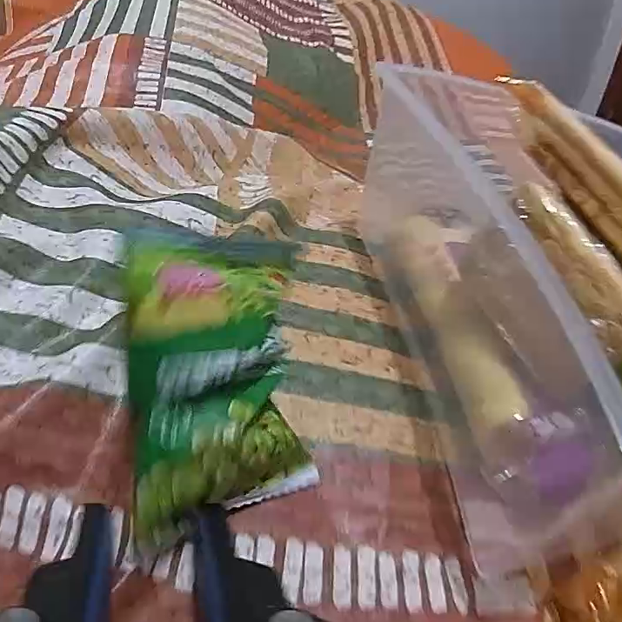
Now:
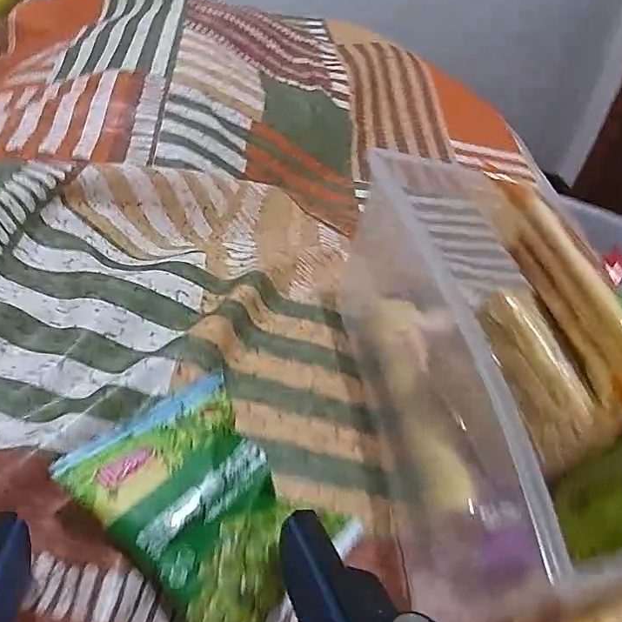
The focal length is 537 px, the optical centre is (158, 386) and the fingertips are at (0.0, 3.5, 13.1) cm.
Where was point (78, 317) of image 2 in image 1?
[87, 248]
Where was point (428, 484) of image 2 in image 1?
[472, 401]
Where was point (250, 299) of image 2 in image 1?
[266, 225]
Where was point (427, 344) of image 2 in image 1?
[457, 256]
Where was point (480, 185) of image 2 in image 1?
[493, 96]
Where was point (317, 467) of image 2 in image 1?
[350, 389]
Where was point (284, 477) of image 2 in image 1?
[315, 401]
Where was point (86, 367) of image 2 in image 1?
[97, 297]
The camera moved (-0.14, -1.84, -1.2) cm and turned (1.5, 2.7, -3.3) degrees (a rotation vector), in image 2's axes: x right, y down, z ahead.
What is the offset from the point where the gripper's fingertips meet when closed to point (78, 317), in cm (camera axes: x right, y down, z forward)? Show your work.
In image 1: (87, 248)
Lens distortion: small
Without the rotation = (87, 248) rotated by (-1.5, -2.7, 3.3) degrees = (69, 257)
Parallax in y = 257 - 317 = -60 px
Pixels from centre = 257 - 386 = -129 px
Depth = (focal length * move down - pixels from centre * move ahead) / parallax = (537 * (-1.84) - (-129) * (-1.2)) / (-60) = (-988.08 - 154.8) / (-60) = -1142.88 / (-60) = 19.0 cm
Right of the camera = (x - centre x) * depth / focal length = (78 - 158) * 19.0 / 537 = -2.8 cm
Down from the camera = (y - centre y) * depth / focal length = (317 - 386) * 19.0 / 537 = -2.4 cm
Offset = (right, down, depth) - fingertips = (-2.8, -2.4, 19.0) - (0.0, 3.5, 13.1) = (-2.8, -5.9, 5.9) cm
Would the fingertips close on that exact spot? no
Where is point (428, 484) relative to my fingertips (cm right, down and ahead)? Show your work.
In image 1: (472, 401)
Lens distortion: too large to triangulate
Depth ≈ 14.2 cm
Right of the camera ≈ 8.0 cm
Down from the camera ≈ 2.9 cm
Offset = (right, down, depth) - fingertips = (8.0, 2.9, 14.2) - (0.0, 3.5, 13.1) = (8.0, -0.6, 1.1) cm
Would the fingertips close on that exact spot? no
